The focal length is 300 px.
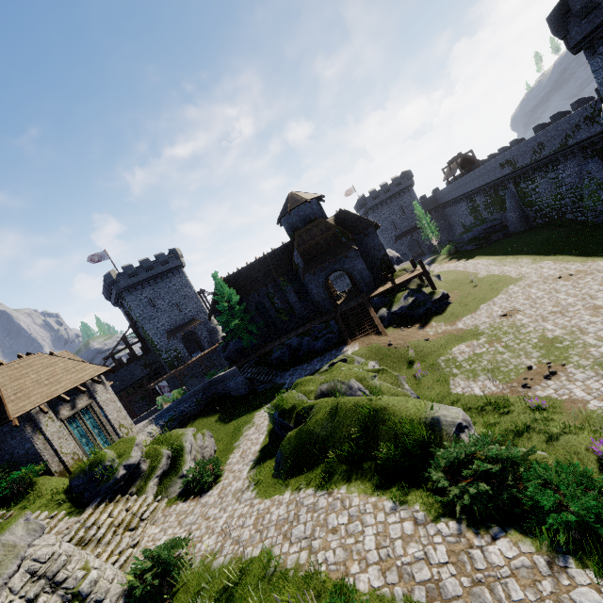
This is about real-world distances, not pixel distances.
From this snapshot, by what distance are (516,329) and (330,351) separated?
44.3 ft

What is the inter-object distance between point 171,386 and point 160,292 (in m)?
14.7

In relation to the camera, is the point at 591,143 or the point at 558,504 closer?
the point at 558,504

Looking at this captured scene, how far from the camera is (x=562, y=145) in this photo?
29344 millimetres

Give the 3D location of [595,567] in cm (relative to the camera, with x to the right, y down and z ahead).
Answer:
(513, 463, 525)

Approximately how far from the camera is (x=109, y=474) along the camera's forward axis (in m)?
14.3

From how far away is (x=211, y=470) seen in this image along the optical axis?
15.0m

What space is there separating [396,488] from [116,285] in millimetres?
47193

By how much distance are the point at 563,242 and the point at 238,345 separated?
109 feet

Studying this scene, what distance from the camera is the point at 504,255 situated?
33875 millimetres

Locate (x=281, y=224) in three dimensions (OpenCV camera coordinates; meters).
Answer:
(-2.54, -9.63, 37.81)

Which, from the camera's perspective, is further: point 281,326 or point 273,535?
point 281,326

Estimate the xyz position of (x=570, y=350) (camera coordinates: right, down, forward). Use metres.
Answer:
(12.66, 2.33, 14.20)

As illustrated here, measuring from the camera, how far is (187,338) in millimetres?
49188

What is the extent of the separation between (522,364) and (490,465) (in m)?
10.3

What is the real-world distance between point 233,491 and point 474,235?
47.9 m

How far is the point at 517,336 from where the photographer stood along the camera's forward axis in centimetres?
1750

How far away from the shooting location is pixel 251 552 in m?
8.74

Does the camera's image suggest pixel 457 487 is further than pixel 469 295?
No

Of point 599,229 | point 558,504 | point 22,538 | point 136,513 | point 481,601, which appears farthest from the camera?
point 599,229

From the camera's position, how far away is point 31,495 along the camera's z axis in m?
14.9

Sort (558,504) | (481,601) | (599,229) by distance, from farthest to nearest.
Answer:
(599,229) → (558,504) → (481,601)

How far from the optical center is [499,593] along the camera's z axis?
5.58m
